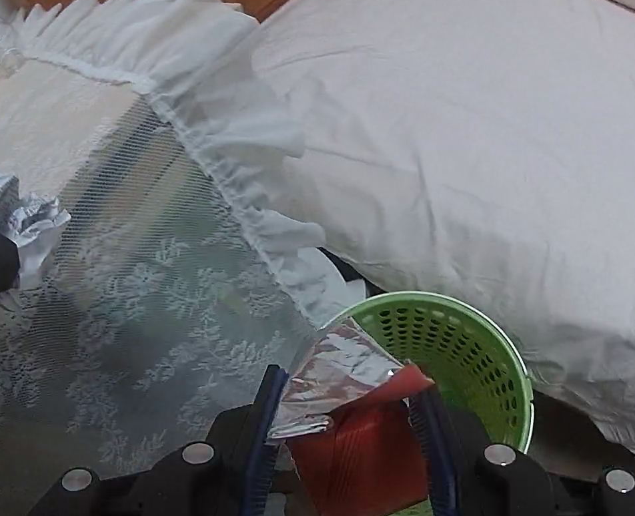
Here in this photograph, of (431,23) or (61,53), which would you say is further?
(431,23)

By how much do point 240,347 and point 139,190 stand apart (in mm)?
207

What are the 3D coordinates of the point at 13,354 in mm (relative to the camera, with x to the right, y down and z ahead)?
(-210, 63, 219)

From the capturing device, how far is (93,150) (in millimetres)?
228

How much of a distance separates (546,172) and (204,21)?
478mm

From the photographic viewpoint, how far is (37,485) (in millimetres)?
261

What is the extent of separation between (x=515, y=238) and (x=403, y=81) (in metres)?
0.325

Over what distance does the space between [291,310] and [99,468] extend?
265mm

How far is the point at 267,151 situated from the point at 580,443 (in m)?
0.937

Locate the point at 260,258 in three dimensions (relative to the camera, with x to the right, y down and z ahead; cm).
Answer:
(-5.2, 0.0, 37.3)

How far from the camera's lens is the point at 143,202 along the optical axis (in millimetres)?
270

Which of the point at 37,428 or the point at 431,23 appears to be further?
the point at 431,23

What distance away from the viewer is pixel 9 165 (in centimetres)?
25.6

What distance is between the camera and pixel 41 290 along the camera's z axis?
0.742ft

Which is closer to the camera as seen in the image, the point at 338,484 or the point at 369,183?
the point at 338,484

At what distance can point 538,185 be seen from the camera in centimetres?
49.9

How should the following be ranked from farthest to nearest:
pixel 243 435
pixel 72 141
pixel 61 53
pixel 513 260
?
pixel 513 260 > pixel 61 53 > pixel 72 141 > pixel 243 435

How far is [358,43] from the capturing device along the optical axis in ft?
2.256

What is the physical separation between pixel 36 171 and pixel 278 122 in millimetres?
192

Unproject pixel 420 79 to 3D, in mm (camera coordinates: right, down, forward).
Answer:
(166, -298, 621)

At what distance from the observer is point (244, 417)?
9.2 cm

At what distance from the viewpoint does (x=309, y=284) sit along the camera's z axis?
0.455 m

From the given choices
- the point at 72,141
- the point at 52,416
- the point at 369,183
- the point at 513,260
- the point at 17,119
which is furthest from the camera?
the point at 369,183
